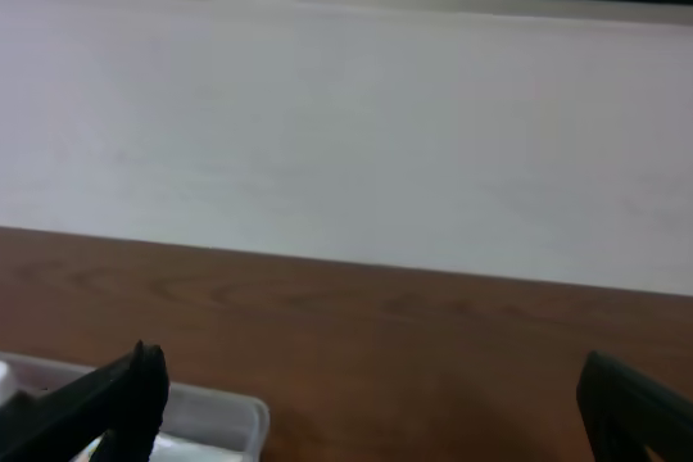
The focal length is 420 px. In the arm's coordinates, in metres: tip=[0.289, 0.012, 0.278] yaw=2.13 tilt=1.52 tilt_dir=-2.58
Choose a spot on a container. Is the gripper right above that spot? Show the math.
Container: at (220, 419)
Where the gripper would land: below the picture
Offset right in the picture ≈ -0.117 m
Offset up in the picture ≈ 0.149 m
Picture right, in the arm's axes = (cos(yaw), sin(yaw)) = (cos(2.13), sin(2.13)) = (-0.531, 0.848)
Picture up, in the arm's axes = (-sin(yaw), cos(yaw)) = (-0.848, -0.531)
Move = offset right × picture right + offset up × picture up = -0.117 × (-0.531, 0.848) + 0.149 × (-0.848, -0.531) = (-0.064, -0.178) m
New position = tip + move = (0.289, 0.012) + (-0.064, -0.178) = (0.225, -0.166) m
Distance to move = √((-0.064)² + (-0.178)²) = 0.189 m
Lined up (within 0.02 m)? 0.189 ≥ 0.02, so no
